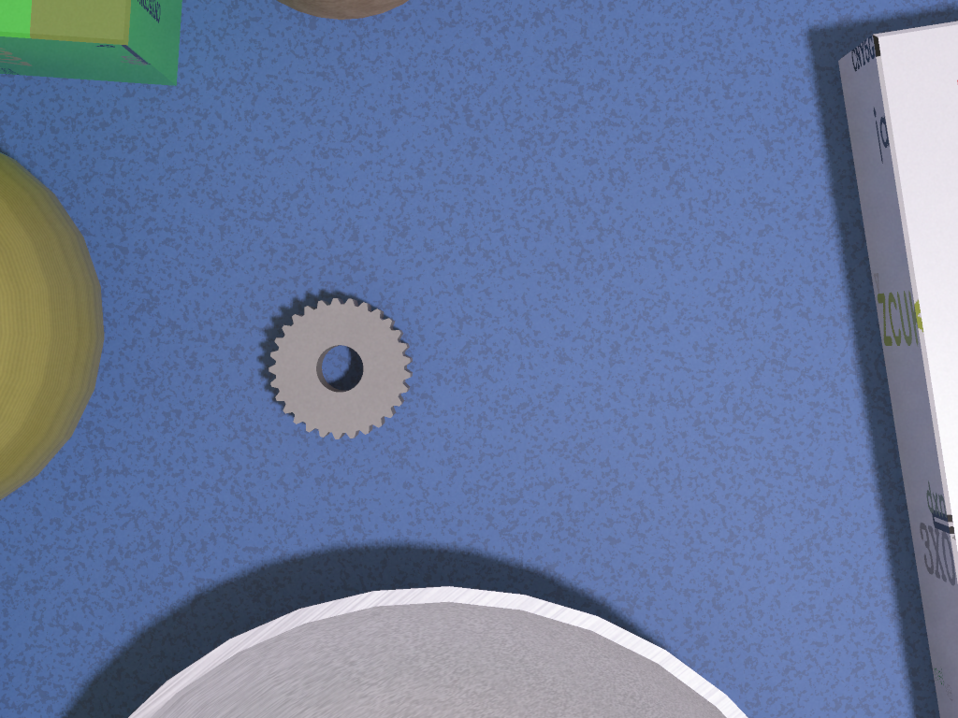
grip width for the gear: 1.1 in
